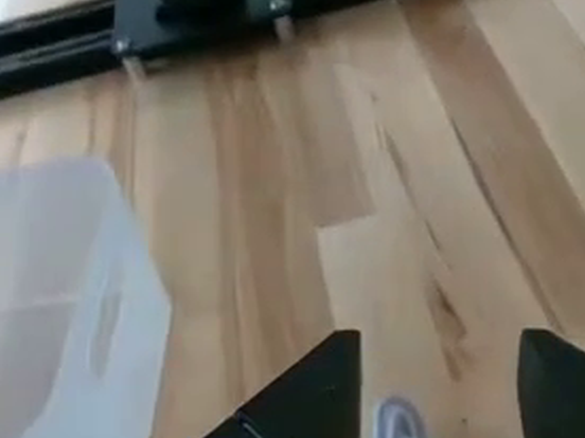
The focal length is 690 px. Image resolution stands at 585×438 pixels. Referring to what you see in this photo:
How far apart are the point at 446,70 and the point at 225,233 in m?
0.17

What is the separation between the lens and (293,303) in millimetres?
328

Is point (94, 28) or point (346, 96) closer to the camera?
point (346, 96)

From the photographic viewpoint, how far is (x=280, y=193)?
38.1cm

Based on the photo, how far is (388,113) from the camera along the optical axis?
404mm

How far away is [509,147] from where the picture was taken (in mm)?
359

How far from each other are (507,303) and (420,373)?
51 mm

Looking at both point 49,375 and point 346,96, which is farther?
point 346,96

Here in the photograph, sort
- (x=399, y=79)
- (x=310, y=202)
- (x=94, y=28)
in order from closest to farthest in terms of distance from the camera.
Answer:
(x=310, y=202) → (x=399, y=79) → (x=94, y=28)

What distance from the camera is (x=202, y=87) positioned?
467 mm

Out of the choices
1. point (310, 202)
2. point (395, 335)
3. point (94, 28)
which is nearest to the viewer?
point (395, 335)

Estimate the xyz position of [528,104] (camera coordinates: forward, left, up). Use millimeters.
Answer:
(378, -134, 65)

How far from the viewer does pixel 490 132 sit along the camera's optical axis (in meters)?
0.37

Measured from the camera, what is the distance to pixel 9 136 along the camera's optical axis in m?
0.48

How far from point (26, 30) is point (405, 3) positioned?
0.28 m

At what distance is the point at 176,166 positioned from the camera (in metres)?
0.42

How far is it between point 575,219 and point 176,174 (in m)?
0.23

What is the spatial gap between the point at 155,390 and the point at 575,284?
0.19 metres

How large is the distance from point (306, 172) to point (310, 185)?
0.01m

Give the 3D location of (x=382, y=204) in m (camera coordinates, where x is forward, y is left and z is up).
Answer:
(0.356, -0.048, 0.008)

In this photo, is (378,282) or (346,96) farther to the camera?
(346,96)

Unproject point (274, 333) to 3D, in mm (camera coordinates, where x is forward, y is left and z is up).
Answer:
(320, 7, -53)

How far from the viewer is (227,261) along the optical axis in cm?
35.8
